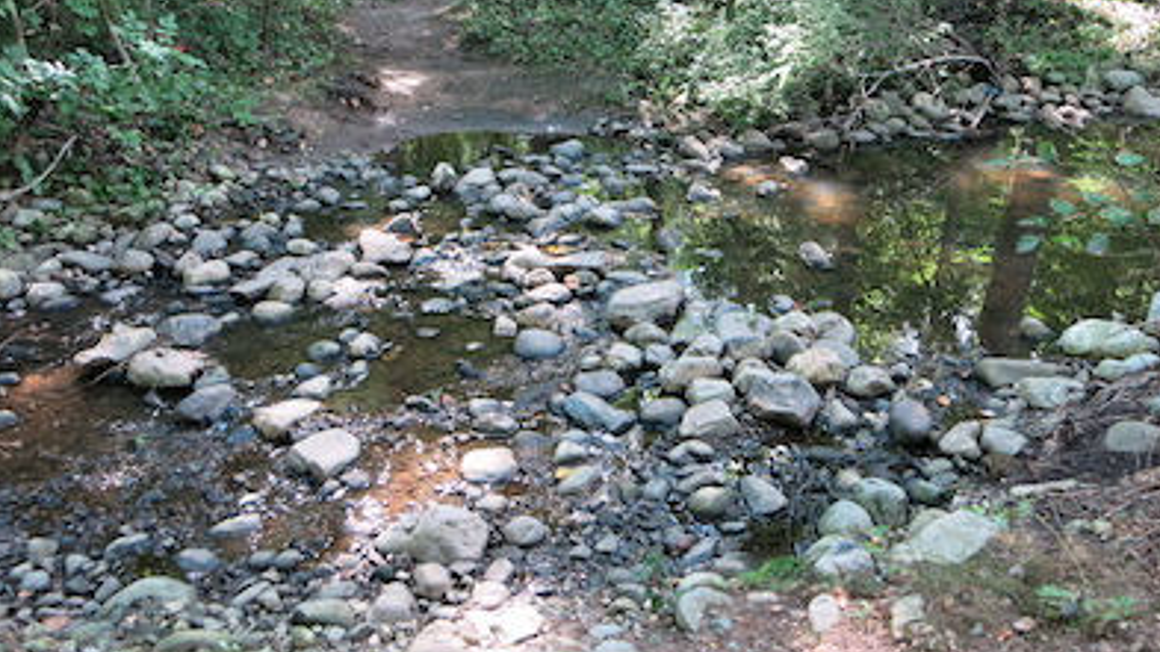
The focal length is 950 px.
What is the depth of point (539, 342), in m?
5.387
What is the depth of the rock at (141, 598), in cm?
337.5
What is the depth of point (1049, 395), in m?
4.770
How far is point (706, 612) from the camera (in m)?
3.061
